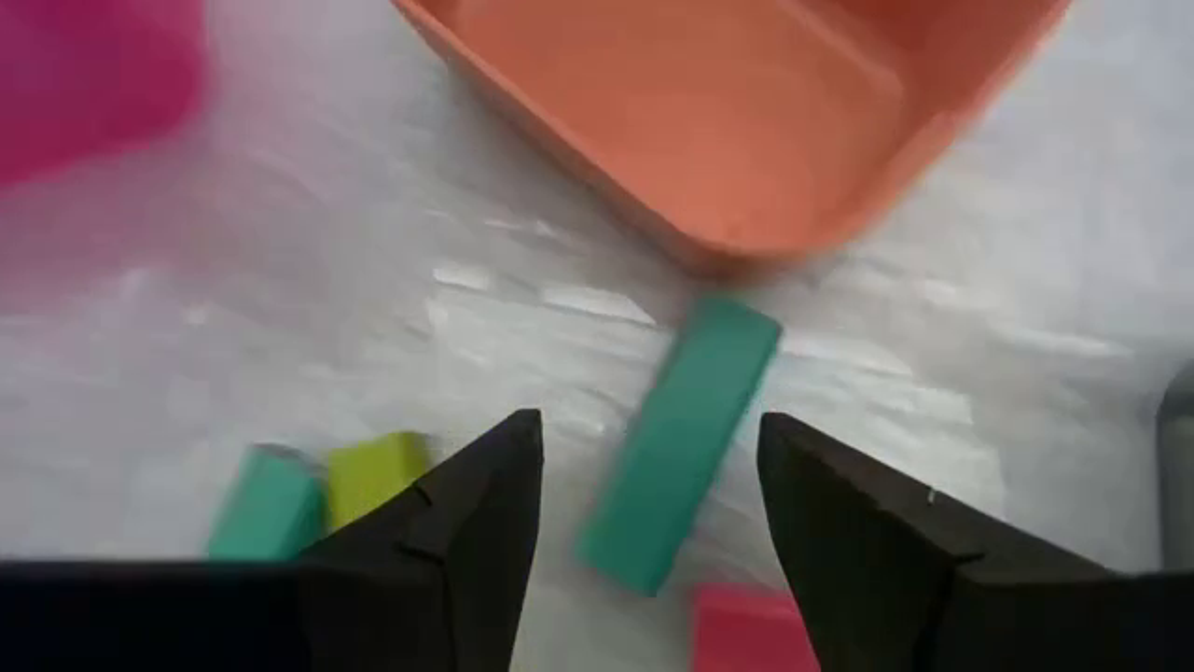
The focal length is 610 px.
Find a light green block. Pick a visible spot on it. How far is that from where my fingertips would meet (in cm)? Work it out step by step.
Where the fingertips would meet: pixel (655, 441), depth ≈ 10.9 cm
Light green block: pixel (379, 465), depth ≈ 16.5 cm
Forward = object depth - fingertip depth = 16.5 - 10.9 = 5.6 cm
Right of the fingertips ≈ -7.0 cm
Down from the fingertips ≈ 1.6 cm
Straight-line distance = √(forward² + right² + down²) = √(5.6² + (-7.0)² + 1.6²) = 9.1 cm
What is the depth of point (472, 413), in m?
0.179
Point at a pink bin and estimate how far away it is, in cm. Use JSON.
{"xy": [101, 56], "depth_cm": 17.3}
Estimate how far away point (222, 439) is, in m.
0.188
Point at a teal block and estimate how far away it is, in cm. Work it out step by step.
Location: (706, 383)
Edge pixels: (614, 577), (742, 304)
Span in the image = √((742 - 614)² + (577 - 304)²) = 302 px
True span ≈ 7.8 cm
Distance = focal length · true span / span in the image = 610 · 7.8 / 302 = 15.8 cm
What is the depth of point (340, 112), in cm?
20.2
